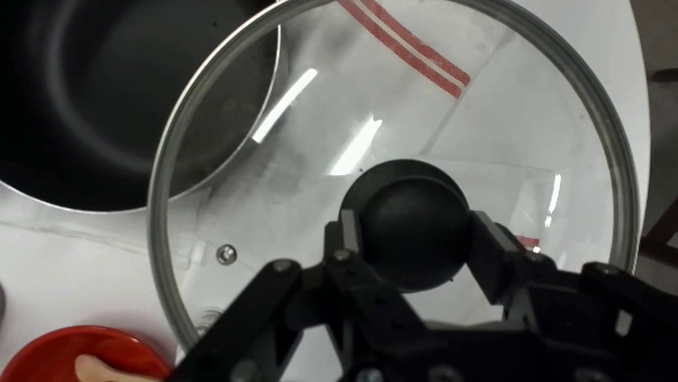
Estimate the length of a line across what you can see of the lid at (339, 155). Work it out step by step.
Physical span ≈ 24.1 cm
Edge pixels: (150, 189), (613, 108)
Apparent span = √((613 − 150)² + (189 − 108)²) = 470 px
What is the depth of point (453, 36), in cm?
36.8
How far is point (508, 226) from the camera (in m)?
0.389
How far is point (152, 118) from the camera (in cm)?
36.1
